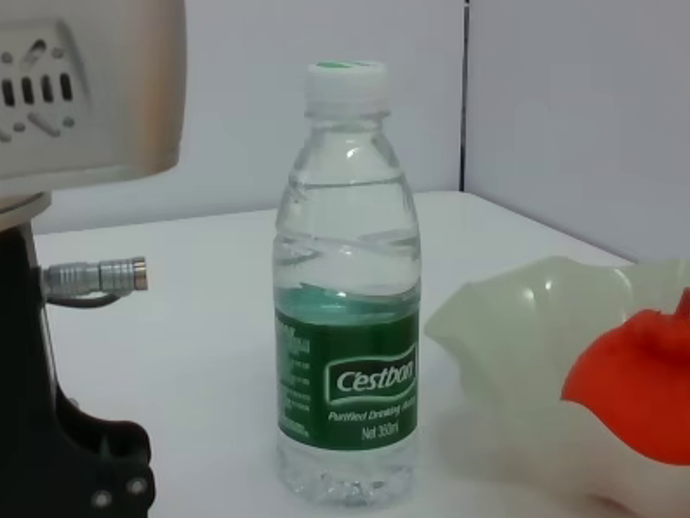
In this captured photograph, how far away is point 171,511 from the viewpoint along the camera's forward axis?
429mm

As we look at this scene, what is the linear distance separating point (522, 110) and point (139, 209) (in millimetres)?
319

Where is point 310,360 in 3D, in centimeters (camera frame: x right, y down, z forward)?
(-1.4, 4.0, 41.0)

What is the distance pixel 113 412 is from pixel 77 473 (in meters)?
0.255

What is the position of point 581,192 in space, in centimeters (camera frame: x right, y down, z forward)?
(17.6, -5.0, 79.2)

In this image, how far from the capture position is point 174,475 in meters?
0.458

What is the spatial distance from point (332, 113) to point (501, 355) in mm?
175

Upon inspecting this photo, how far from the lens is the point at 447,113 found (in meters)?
0.928

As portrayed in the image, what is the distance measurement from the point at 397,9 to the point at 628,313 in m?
0.421

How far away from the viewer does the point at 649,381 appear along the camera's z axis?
0.428 m

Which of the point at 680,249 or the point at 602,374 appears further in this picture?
the point at 680,249

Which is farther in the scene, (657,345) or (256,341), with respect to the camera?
(256,341)

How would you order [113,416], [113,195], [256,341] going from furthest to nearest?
[113,195], [256,341], [113,416]

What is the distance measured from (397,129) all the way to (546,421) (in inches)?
21.46

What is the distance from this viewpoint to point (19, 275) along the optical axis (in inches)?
9.77

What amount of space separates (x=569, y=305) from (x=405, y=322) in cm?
16.4

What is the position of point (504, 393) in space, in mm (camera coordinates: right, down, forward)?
(72, 61, 478)

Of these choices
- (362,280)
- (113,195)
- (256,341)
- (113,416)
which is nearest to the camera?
(362,280)

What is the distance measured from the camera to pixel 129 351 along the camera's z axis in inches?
23.24

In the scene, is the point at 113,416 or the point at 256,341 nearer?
the point at 113,416

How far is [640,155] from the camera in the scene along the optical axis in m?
0.724

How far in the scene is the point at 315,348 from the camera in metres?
0.408

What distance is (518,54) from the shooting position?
0.845 metres
